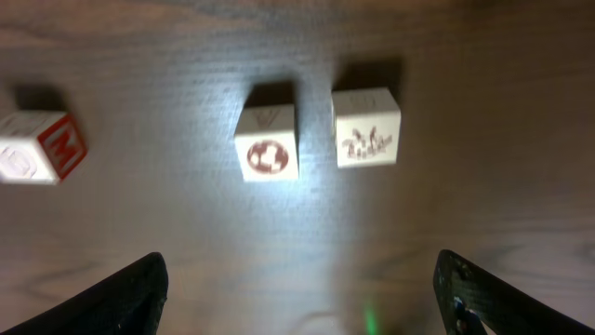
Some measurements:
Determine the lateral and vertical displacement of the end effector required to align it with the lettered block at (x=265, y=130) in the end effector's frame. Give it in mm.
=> 15 mm left, 25 mm up.
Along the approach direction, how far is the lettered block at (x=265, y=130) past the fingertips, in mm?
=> Around 71 mm.
